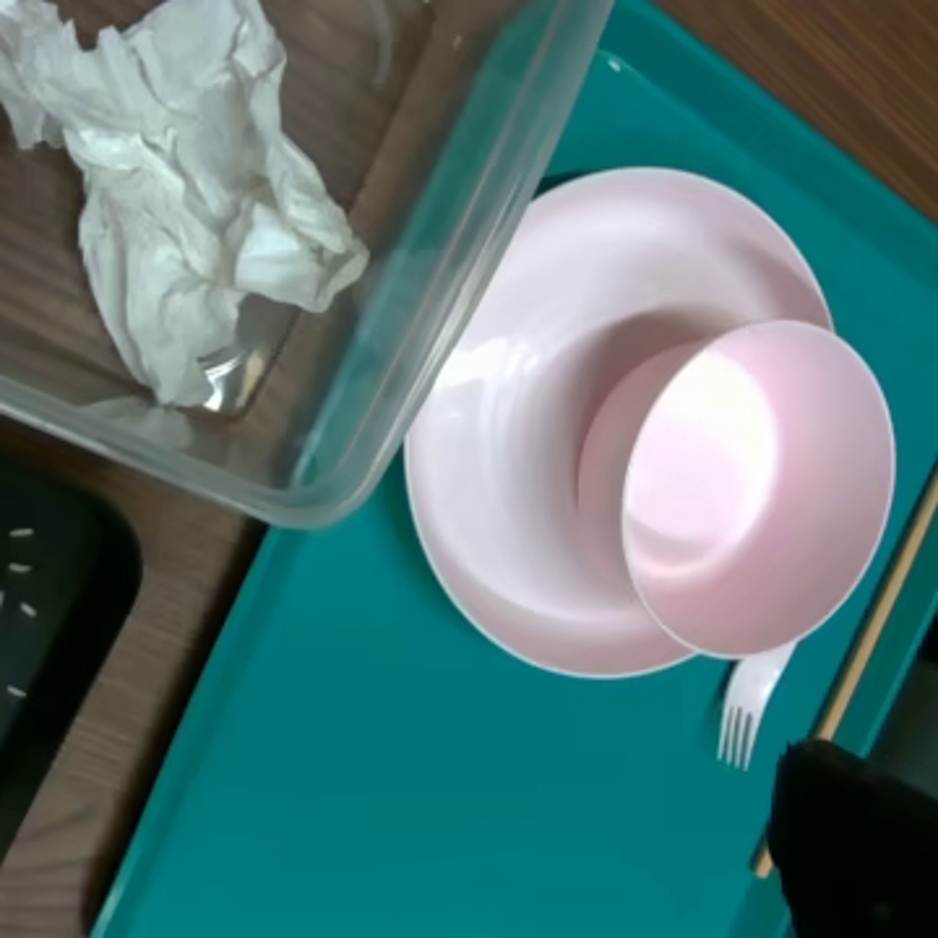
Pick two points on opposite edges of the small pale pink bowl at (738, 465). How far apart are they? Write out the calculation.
True size ~ 11.7 cm
Edge pixels: (591, 542), (893, 442)
Apparent size = sqrt((893 - 591)**2 + (542 - 442)**2) = 318 px
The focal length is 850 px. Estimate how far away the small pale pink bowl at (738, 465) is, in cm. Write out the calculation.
Distance = focal length * true size / apparent size = 850 * 11.7 / 318 = 31.3 cm
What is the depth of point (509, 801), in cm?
34.3
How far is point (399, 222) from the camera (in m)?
0.279
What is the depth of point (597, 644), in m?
0.329
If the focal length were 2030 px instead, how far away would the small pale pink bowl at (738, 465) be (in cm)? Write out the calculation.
Distance = focal length * true size / apparent size = 2030 * 11.7 / 318 = 74.7 cm
